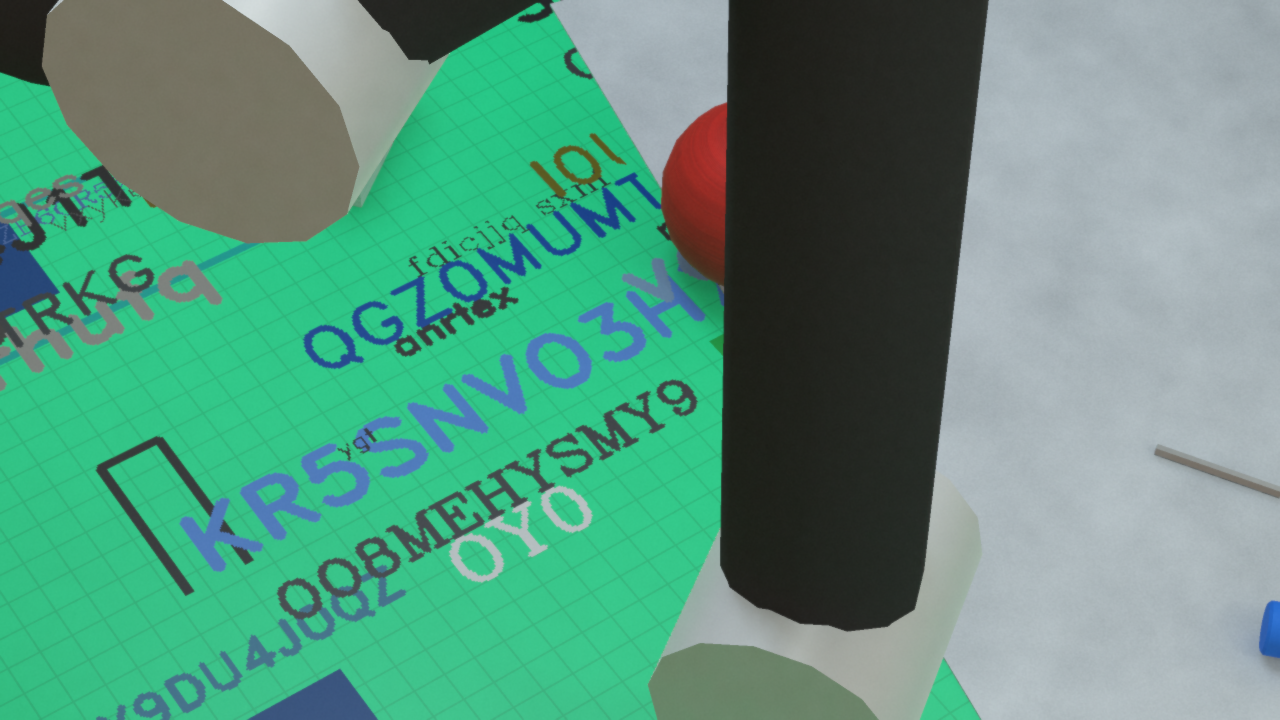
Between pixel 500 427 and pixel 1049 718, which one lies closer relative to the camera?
pixel 1049 718

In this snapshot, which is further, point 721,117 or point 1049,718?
point 721,117

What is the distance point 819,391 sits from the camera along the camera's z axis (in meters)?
0.60

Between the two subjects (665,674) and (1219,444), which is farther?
(1219,444)

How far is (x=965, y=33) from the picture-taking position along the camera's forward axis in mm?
528

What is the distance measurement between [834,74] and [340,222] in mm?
472

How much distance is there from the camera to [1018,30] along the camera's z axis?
104.8cm

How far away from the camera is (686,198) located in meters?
0.92

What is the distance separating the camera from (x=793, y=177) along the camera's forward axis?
0.55 meters

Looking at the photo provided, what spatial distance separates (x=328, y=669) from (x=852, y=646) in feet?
0.79

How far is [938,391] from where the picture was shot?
617mm

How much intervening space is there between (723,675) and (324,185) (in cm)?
21.1

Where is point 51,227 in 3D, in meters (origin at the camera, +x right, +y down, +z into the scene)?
(-0.214, -0.048, 0.967)

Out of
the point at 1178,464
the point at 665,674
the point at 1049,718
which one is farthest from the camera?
the point at 1178,464

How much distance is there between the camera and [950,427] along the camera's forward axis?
0.92m

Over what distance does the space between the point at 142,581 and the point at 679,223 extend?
0.723ft

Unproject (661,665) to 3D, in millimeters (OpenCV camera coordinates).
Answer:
(6, 78, 683)

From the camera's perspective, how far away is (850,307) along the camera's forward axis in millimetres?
575

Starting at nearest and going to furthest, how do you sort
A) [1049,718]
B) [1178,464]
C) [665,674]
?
1. [665,674]
2. [1049,718]
3. [1178,464]

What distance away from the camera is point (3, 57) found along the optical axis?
1.849ft

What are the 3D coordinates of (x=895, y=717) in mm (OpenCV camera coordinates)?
(64, 90, 669)

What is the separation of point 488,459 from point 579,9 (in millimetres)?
226

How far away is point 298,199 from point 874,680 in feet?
0.72
